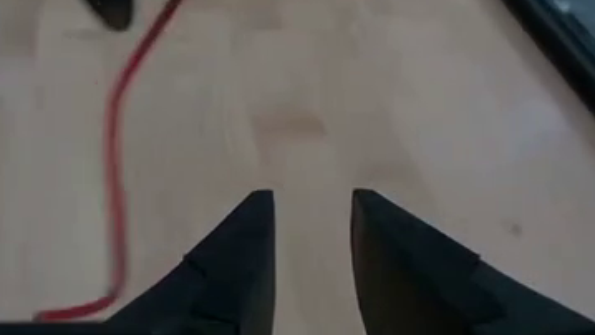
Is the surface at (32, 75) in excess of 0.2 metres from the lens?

Yes.

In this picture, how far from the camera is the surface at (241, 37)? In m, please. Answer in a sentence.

I'd say 0.368 metres.

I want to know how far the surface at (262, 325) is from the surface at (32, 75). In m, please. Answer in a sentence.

The distance is about 0.311 metres.

